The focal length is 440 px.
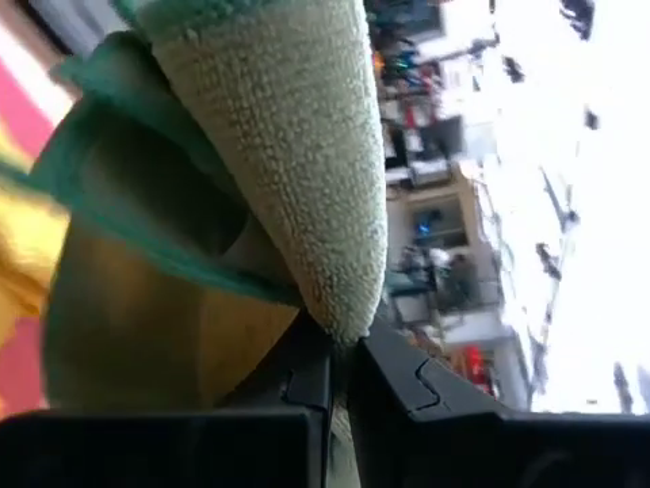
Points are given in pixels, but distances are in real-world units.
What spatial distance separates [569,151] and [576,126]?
195 millimetres

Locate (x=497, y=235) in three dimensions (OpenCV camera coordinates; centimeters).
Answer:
(157.9, -8.0, 410.2)

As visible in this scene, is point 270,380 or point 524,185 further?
point 524,185

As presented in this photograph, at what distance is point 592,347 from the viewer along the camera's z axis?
3.779 meters

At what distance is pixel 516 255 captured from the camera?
4.063 metres

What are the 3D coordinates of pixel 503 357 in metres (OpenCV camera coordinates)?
(1.663, 1.060, 4.170)

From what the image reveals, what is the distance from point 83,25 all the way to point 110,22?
4.9cm

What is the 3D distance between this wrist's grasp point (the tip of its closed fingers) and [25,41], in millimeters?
392

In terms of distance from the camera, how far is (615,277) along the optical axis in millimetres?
3594

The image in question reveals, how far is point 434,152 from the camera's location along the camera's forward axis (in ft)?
13.550

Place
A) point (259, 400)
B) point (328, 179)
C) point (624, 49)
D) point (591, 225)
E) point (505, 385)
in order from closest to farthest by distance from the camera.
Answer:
point (259, 400) → point (328, 179) → point (624, 49) → point (591, 225) → point (505, 385)

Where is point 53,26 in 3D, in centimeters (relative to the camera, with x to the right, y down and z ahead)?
(-24.0, -19.2, 37.3)

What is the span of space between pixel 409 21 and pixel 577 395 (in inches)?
141.08

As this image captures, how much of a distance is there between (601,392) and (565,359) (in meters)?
0.354

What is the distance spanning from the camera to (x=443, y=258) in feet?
13.875

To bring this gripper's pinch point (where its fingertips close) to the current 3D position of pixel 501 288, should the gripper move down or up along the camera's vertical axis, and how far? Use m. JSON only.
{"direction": "down", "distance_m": 0.388}

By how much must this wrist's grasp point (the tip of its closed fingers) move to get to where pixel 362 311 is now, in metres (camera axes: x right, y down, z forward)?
(0.003, -0.007, -0.020)

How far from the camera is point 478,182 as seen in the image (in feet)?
13.405

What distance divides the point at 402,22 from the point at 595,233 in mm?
2428

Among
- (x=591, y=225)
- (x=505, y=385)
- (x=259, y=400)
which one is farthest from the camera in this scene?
(x=505, y=385)

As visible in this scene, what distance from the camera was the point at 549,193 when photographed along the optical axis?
386.6cm

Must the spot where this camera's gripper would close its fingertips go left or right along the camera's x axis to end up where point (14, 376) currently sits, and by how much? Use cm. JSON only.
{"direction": "left", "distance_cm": 21.9}

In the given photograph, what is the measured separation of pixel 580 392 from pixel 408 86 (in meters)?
3.091

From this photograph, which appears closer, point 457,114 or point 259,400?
point 259,400

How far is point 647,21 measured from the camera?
3121 mm

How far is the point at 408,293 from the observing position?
14.163ft

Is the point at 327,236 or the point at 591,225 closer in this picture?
the point at 327,236
